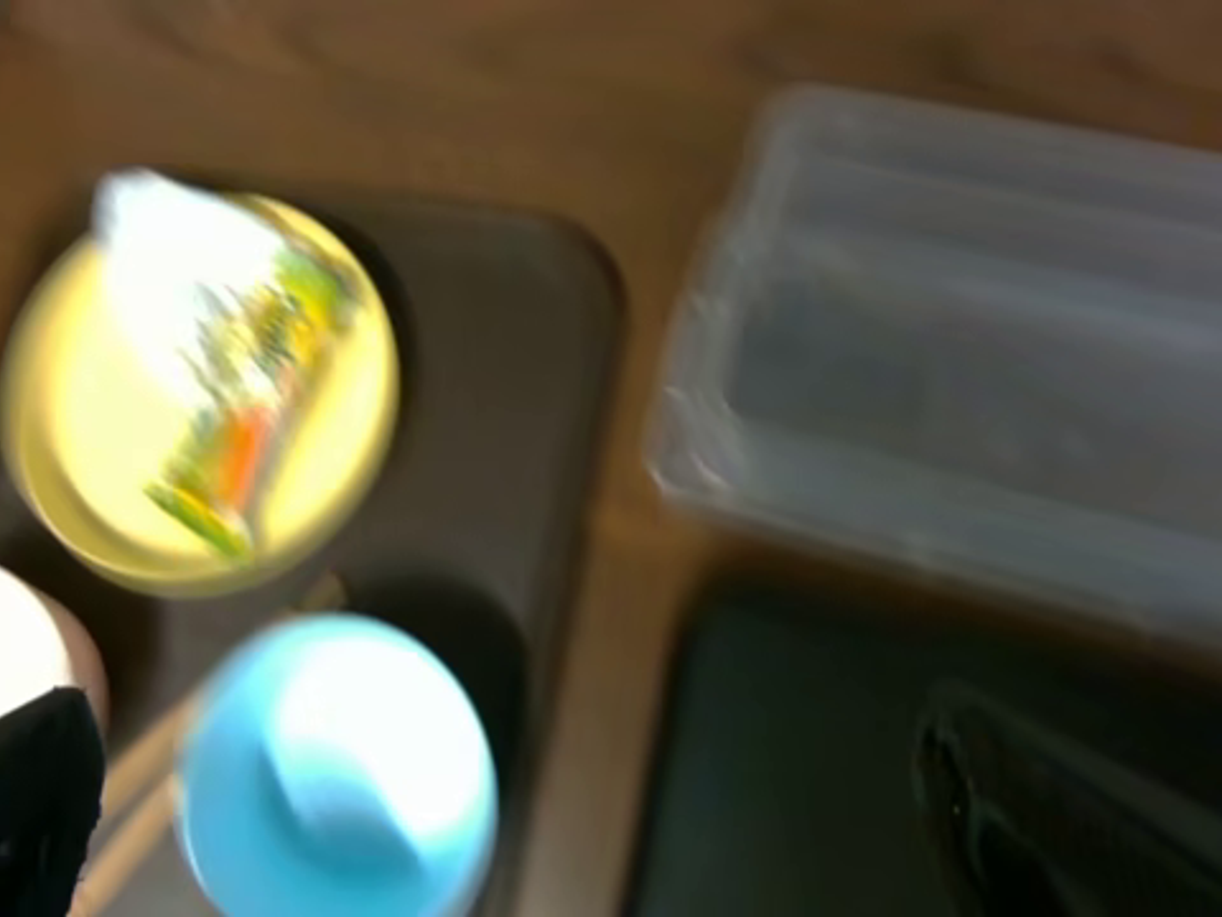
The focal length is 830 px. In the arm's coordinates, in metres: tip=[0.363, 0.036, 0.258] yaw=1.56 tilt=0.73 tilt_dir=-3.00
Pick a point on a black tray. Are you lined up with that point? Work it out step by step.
Black tray: pixel (451, 556)
Where the gripper would land if lowered straight down: (575, 716)
Error right in the picture ≈ -0.053 m
Error up in the picture ≈ 0.067 m
Picture right, in the arm's axes = (cos(yaw), sin(yaw)) = (cos(1.56), sin(1.56)) = (0.011, 1.000)
Picture up, in the arm's axes = (-sin(yaw), cos(yaw)) = (-1.000, 0.011)
Move = error right · picture right + error up · picture up = -0.053 · (0.011, 1.000) + 0.067 · (-1.000, 0.011) = (-0.068, -0.052) m
Target = tip + move = (0.363, 0.036) + (-0.068, -0.052) = (0.295, -0.016) m
Length of the move = √((-0.068)² + (-0.052)²) = 0.086 m
Lined up (within 0.02 m)? 0.086 ≥ 0.02, so no
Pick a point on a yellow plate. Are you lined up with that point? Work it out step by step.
Yellow plate: pixel (87, 411)
Where the gripper would land if lowered straight down: (575, 716)
Error right in the picture ≈ -0.230 m
Error up in the picture ≈ 0.137 m
Picture right, in the arm's axes = (cos(yaw), sin(yaw)) = (cos(1.56), sin(1.56)) = (0.011, 1.000)
Picture up, in the arm's axes = (-sin(yaw), cos(yaw)) = (-1.000, 0.011)
Move = error right · picture right + error up · picture up = -0.230 · (0.011, 1.000) + 0.137 · (-1.000, 0.011) = (-0.140, -0.228) m
Target = tip + move = (0.363, 0.036) + (-0.140, -0.228) = (0.223, -0.192) m
Length of the move = √((-0.140)² + (-0.228)²) = 0.268 m
Lined up (within 0.02 m)? 0.268 ≥ 0.02, so no
